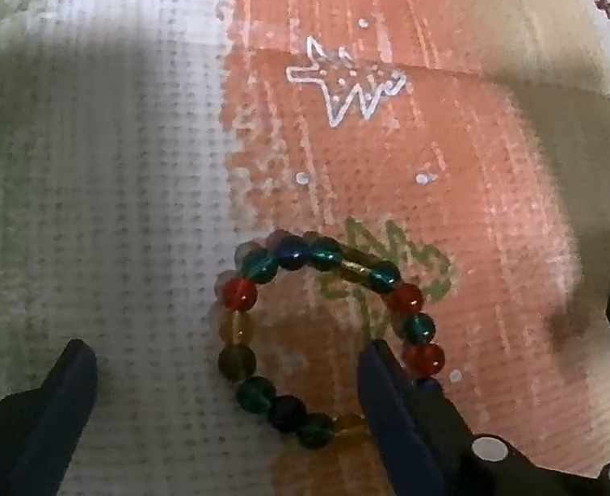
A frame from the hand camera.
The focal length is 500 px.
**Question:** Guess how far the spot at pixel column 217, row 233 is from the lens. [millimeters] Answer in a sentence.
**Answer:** The estimated depth of the spot at pixel column 217, row 233 from the camera is 132mm.

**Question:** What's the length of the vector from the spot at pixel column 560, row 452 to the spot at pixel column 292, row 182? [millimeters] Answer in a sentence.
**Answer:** The distance separating the spot at pixel column 560, row 452 and the spot at pixel column 292, row 182 is roughly 129mm.

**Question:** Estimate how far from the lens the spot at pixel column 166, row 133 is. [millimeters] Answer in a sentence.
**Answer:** The scene depth at the spot at pixel column 166, row 133 is 135mm.

